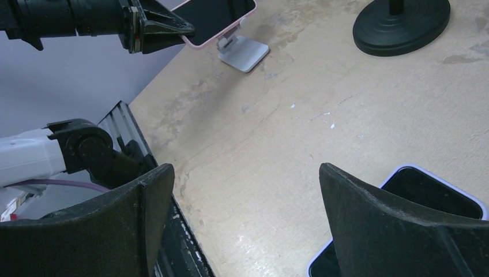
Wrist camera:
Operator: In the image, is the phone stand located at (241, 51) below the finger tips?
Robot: no
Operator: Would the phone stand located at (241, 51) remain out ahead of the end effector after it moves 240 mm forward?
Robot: yes
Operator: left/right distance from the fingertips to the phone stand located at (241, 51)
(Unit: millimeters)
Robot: 12 mm left
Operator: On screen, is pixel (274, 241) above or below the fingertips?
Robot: below
